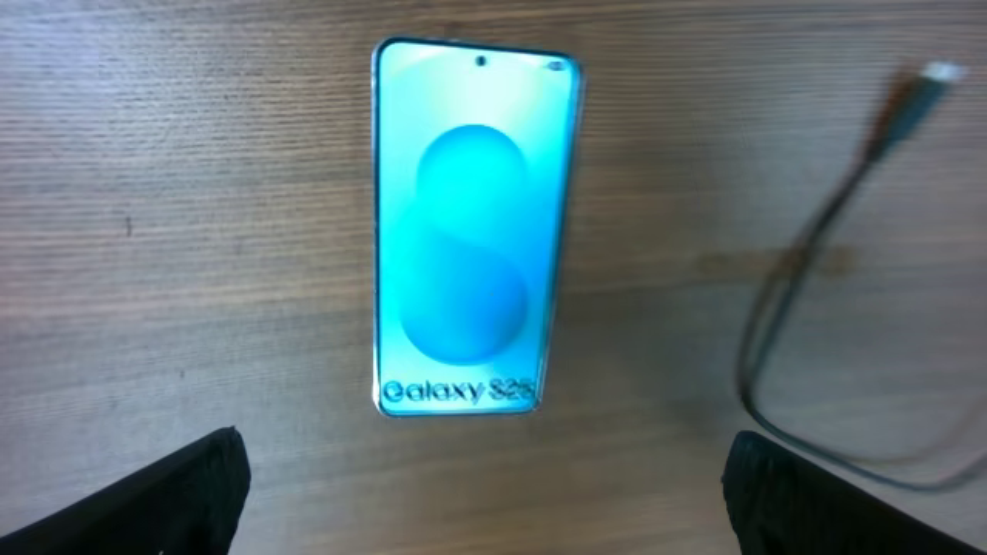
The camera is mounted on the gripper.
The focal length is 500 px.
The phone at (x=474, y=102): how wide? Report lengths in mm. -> Something like 69 millimeters.
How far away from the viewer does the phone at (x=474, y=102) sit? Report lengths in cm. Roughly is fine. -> 17 centimeters from the camera.
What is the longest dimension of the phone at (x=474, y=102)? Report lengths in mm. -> About 143 millimeters.
